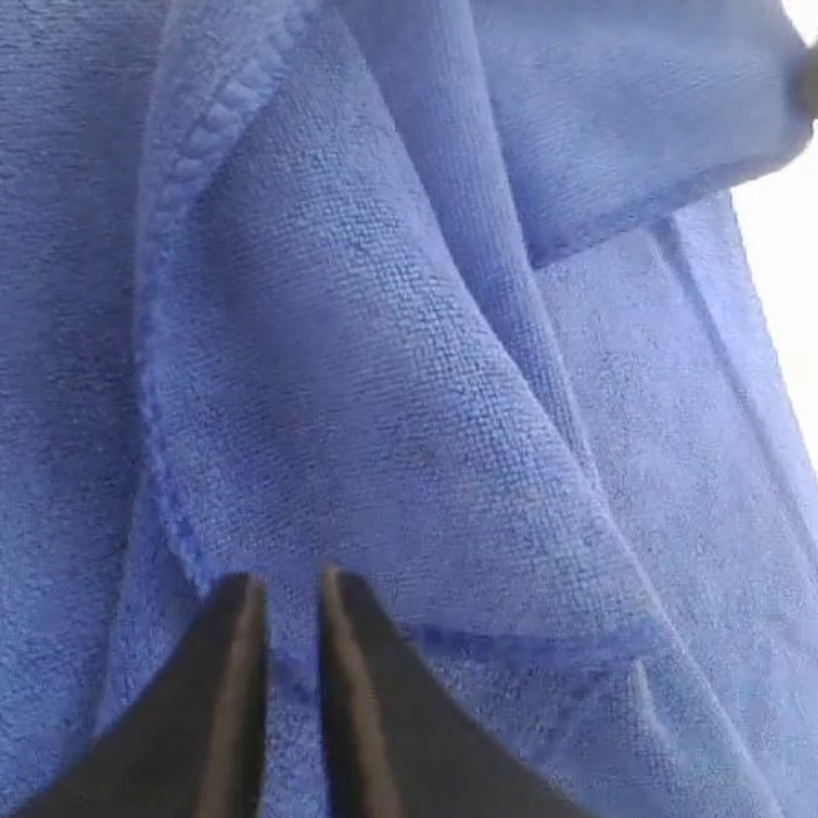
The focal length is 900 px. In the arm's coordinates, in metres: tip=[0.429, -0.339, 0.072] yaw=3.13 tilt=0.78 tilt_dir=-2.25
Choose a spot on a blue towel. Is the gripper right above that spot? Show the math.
Blue towel: pixel (105, 306)
Going straight down, the gripper lands at: (189, 632)
Offset right in the picture ≈ -0.017 m
Offset up in the picture ≈ 0.052 m
Picture right, in the arm's axes = (cos(yaw), sin(yaw)) = (cos(3.13), sin(3.13)) = (-1.000, 0.012)
Picture up, in the arm's axes = (-sin(yaw), cos(yaw)) = (-0.012, -1.000)
Move = offset right × picture right + offset up × picture up = -0.017 × (-1.000, 0.012) + 0.052 × (-0.012, -1.000) = (0.016, -0.052) m
New position = tip + move = (0.429, -0.339) + (0.016, -0.052) = (0.445, -0.391) m
Distance to move = √(0.016² + (-0.052)²) = 0.054 m
Lined up (within 0.02 m)? 0.054 ≥ 0.02, so no
